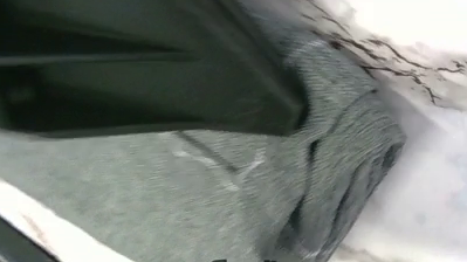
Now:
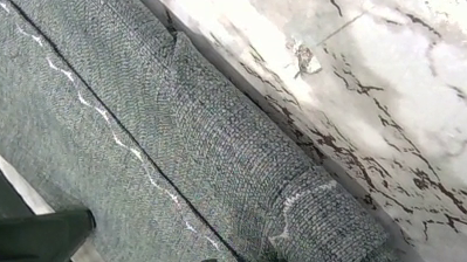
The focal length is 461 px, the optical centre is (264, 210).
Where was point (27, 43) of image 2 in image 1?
out of view
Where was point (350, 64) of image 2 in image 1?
out of view
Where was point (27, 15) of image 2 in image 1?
out of view
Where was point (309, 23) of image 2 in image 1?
out of view
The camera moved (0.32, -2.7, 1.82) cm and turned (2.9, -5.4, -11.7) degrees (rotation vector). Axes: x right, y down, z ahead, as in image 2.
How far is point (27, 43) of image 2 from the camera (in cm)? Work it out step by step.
In image 1: out of view, so can't triangulate
Depth by eye ≈ 18.8 cm
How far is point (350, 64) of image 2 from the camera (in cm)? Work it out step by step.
In image 1: out of view, so can't triangulate
Depth by eye ≈ 10.5 cm
